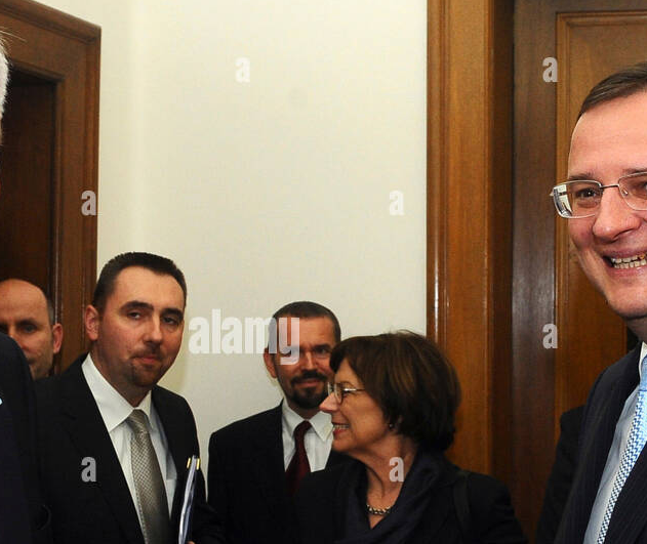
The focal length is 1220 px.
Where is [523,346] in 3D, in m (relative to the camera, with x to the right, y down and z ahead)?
(0.60, 0.23, 3.70)

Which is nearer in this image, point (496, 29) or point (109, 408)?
point (109, 408)

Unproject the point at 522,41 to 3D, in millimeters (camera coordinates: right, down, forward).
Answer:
(597, -691, 3805)

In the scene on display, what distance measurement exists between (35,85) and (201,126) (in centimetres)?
55

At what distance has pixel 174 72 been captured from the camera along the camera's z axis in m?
3.93

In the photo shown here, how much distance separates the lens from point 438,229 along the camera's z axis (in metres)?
3.60

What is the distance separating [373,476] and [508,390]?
2.75 ft

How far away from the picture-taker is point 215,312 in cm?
379

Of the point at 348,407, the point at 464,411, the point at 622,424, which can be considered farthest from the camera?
the point at 464,411

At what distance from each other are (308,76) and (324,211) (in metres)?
0.42

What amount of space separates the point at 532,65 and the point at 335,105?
606mm

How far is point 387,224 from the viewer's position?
145 inches

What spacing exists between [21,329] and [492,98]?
1509 mm

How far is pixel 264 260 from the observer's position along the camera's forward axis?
3.77 meters

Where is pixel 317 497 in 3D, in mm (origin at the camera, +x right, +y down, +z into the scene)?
(-14, 551, 2947)

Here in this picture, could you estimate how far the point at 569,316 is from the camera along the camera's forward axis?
3.69m

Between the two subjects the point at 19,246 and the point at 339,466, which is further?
the point at 19,246

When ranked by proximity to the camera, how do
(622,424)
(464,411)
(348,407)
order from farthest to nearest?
(464,411)
(348,407)
(622,424)

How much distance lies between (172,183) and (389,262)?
75cm

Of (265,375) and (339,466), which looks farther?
(265,375)

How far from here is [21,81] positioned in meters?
3.57

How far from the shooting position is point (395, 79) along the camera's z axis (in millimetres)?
3714

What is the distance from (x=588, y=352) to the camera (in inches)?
144
